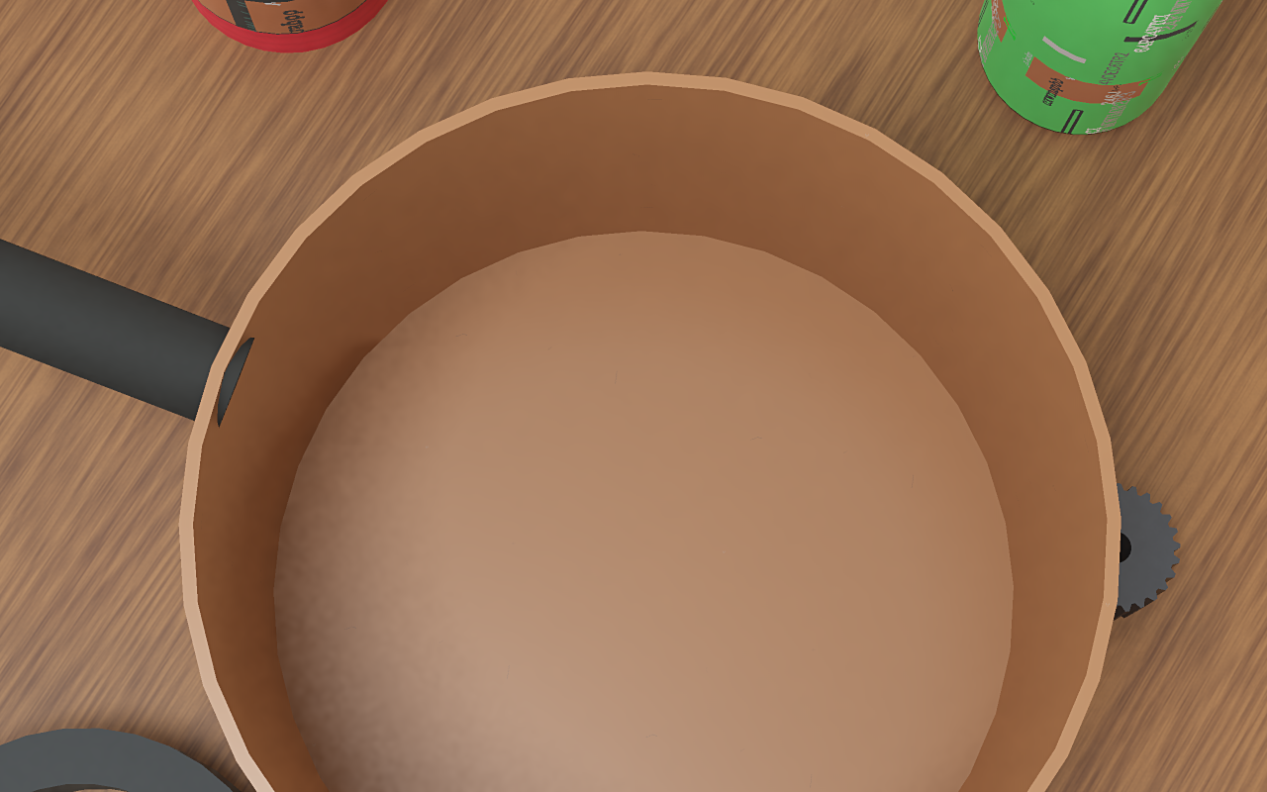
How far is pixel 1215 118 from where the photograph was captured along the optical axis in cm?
69.1

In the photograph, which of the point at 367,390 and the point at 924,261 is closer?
the point at 924,261

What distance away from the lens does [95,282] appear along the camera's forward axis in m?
0.560

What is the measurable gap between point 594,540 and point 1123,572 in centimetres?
13.3

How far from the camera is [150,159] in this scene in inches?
27.01

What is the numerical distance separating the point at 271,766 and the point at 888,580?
0.578 feet

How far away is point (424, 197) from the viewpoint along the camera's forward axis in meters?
0.600

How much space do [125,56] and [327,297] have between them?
0.126m

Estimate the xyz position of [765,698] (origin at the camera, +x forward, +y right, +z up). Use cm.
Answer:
(65.5, 3.3, -7.6)

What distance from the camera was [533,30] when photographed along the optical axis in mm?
694

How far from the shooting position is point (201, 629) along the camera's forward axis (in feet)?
1.791

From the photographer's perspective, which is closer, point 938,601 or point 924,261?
point 924,261

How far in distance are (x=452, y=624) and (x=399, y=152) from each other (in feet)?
0.470

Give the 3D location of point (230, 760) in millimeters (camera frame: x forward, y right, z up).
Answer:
(655, -102, -92)

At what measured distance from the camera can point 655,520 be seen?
664 millimetres

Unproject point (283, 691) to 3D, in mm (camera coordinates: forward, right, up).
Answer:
(648, -87, -74)

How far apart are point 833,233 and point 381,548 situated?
140 millimetres

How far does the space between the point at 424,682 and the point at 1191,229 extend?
0.764 ft

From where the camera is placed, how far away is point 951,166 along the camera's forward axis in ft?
2.256

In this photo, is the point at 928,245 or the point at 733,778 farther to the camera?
the point at 733,778

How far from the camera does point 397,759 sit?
651mm
